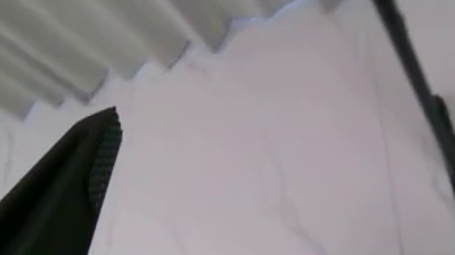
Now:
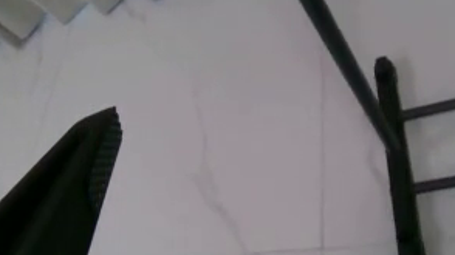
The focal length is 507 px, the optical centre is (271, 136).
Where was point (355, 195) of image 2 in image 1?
[425, 214]
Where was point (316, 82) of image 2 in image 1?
[375, 119]
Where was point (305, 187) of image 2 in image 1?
[380, 210]
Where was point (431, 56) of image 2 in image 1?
out of view
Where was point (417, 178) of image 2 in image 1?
out of view
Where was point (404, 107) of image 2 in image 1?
out of view
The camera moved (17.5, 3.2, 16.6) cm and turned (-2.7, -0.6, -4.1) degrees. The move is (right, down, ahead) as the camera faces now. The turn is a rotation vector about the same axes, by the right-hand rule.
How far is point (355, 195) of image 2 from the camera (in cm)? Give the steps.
Same point in image 1: (425, 214)
Lens distortion: small
With the camera's turn undone = (425, 214) rotated by (2.7, 0.6, 4.1) degrees = (425, 201)
Shift in x = 425 − 355 = 70 px
Pixels from centre = 425 − 271 = 154 px
Depth = (focal length × move right − pixels from centre × move ahead) / shift = (507 × 17.5 − 154 × 16.6) / 70 = (8872.5 − 2556.4) / 70 = 6316.1 / 70 = 90.2 cm
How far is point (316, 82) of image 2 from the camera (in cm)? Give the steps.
Same point in image 1: (375, 119)
Lens distortion: small
With the camera's turn undone = (375, 119) rotated by (2.7, 0.6, 4.1) degrees = (383, 103)
Shift in x = 383 − 316 = 67 px
Pixels from centre = 383 − 271 = 112 px
Depth = (focal length × move right − pixels from centre × move ahead) / shift = (507 × 17.5 − 112 × 16.6) / 67 = (8872.5 − 1859.2) / 67 = 7013.3 / 67 = 104.7 cm
